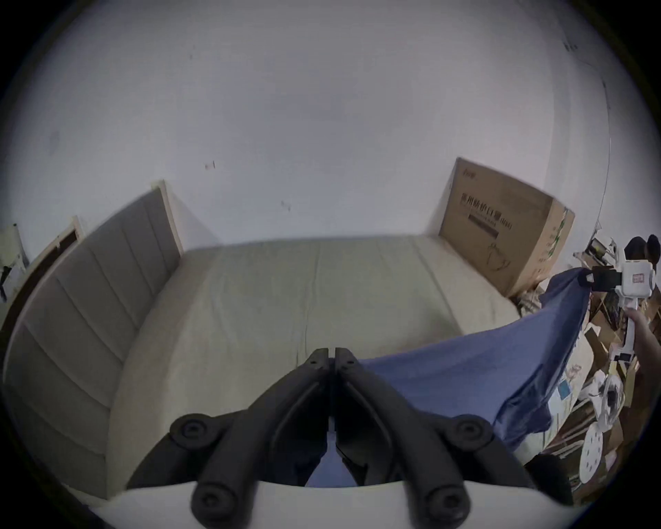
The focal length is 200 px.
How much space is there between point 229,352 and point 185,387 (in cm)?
15.9

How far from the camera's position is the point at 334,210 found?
0.92m

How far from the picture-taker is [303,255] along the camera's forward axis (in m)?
0.84

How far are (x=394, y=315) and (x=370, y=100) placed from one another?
866 millimetres

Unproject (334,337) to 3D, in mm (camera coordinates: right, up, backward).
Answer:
(11, -196, -511)

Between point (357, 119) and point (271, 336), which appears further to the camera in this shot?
point (357, 119)

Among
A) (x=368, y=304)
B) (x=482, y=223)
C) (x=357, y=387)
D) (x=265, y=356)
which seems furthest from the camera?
(x=482, y=223)

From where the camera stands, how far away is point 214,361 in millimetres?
415

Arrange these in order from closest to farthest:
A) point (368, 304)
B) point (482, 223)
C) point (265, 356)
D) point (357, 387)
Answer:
point (357, 387)
point (265, 356)
point (368, 304)
point (482, 223)

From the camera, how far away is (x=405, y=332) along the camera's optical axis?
1.731 ft

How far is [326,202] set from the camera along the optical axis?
88.8 centimetres

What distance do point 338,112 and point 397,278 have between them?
729 millimetres

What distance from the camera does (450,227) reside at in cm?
101.9

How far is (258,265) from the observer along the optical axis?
76.7 cm

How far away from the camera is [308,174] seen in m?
0.80

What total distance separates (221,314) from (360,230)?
2.494ft

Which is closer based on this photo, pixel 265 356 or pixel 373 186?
pixel 265 356

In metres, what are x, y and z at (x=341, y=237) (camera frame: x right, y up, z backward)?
(0.054, 0.146, -0.994)

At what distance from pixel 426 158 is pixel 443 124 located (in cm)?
22.3

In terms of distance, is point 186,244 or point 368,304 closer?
point 368,304

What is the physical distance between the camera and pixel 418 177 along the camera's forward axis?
88.5cm

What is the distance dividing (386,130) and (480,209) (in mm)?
601

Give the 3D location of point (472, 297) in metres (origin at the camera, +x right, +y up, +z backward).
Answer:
(0.572, -0.128, -0.650)
